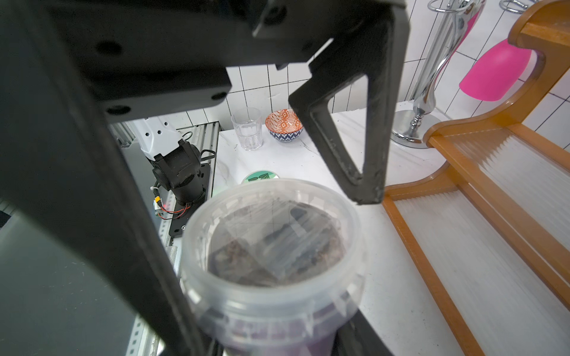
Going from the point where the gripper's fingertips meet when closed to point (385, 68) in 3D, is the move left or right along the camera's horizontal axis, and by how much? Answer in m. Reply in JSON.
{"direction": "right", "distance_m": 0.038}

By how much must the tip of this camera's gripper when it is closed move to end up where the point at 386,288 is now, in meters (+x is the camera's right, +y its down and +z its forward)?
(0.178, 0.117, 0.229)

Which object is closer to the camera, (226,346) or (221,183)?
(226,346)

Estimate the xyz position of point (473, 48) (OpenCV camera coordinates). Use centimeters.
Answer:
(52.5, -32.2, 53.1)

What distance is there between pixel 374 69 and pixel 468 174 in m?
0.29

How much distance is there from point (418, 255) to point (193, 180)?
17.54 inches

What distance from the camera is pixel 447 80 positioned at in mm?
604

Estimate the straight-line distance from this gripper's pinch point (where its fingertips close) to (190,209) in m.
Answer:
0.40

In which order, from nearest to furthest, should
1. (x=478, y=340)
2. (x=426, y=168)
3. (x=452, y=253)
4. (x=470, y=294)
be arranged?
(x=478, y=340) → (x=470, y=294) → (x=452, y=253) → (x=426, y=168)

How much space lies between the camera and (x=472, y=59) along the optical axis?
535 mm

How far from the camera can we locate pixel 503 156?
11.12 inches

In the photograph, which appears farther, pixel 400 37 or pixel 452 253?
pixel 452 253

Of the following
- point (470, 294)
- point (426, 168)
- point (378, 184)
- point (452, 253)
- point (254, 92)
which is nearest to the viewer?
point (378, 184)

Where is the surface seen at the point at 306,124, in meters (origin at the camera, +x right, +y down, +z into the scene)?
(0.017, -0.028, 0.112)

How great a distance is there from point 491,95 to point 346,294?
60.0cm

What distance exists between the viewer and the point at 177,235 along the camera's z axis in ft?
1.35

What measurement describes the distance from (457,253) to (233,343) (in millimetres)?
445

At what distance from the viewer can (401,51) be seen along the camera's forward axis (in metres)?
0.07

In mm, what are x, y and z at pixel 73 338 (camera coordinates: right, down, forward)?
(-328, 242, 321)

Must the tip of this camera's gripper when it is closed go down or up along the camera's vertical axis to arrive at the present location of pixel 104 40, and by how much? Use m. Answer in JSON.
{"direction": "up", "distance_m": 0.083}

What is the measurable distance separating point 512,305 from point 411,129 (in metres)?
0.39

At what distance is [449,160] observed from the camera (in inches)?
11.26

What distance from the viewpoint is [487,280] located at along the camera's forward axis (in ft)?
1.04

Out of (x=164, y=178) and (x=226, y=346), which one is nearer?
(x=226, y=346)

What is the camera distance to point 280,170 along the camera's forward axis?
520mm

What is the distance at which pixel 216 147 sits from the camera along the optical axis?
60.5cm

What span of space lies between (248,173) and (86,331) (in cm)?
39.5
